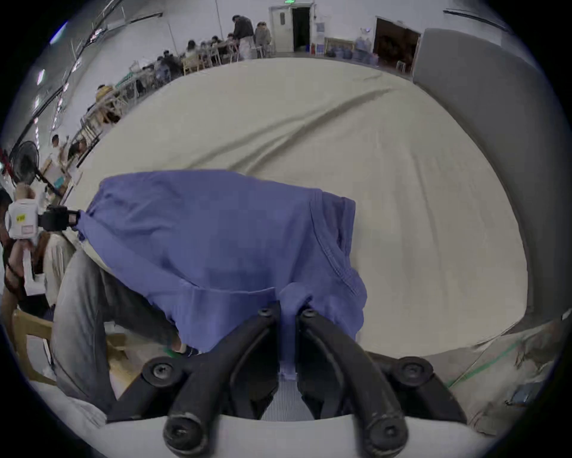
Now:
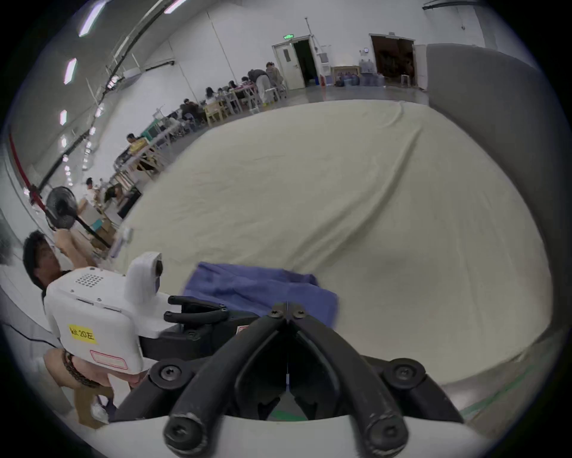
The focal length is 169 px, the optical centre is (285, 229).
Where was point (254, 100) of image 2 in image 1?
[236, 56]
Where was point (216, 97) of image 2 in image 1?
[197, 51]
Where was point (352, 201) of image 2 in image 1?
[285, 119]
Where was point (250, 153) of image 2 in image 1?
[205, 89]
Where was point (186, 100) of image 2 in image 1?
[166, 52]
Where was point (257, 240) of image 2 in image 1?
[176, 154]
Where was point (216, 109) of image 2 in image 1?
[194, 63]
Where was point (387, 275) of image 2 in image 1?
[306, 186]
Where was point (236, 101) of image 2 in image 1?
[217, 56]
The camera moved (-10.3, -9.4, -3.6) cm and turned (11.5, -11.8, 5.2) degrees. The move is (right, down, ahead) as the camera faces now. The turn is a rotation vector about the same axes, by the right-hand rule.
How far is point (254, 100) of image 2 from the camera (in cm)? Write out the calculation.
In image 1: (236, 56)
Lens distortion: too large to triangulate
Depth by eye ≈ 397.6 cm
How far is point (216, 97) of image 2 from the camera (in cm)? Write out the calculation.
In image 1: (197, 51)
Lens distortion: too large to triangulate
Depth by eye ≈ 387.3 cm
